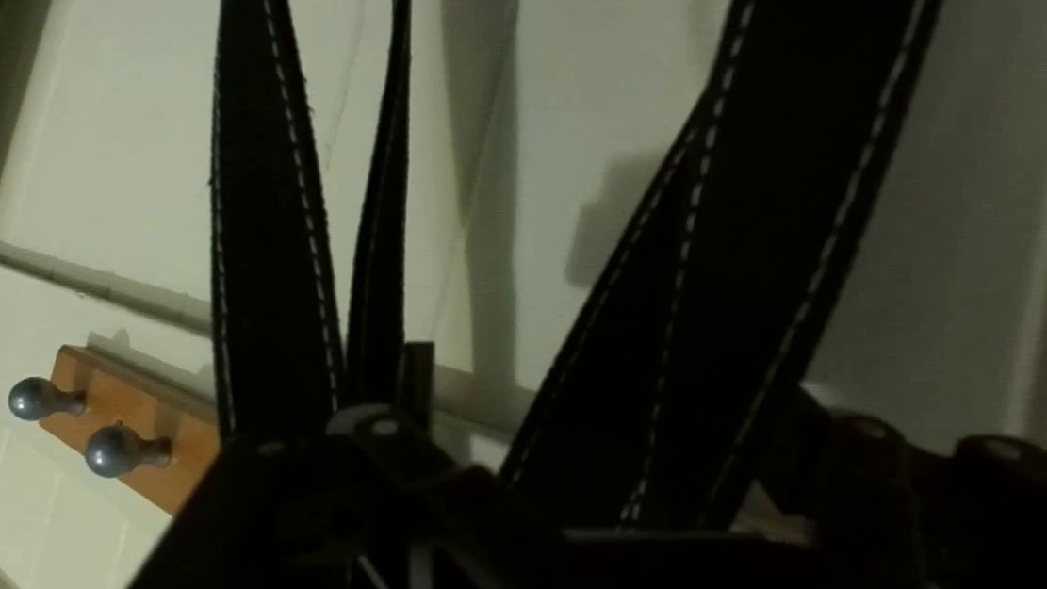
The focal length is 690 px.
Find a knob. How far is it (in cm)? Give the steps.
Location: (119, 451)
Opposite edges: (122, 424), (132, 469)
Span in the image = sqrt((132 - 122)^2 + (469 - 424)^2) = 46 px
True span ≈ 1.7 cm
Distance from the camera = focal length * true span / span in the image = 690 * 1.7 / 46 = 25.5 cm
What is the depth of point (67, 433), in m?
0.334
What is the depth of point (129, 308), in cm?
35.7
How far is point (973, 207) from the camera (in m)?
0.165
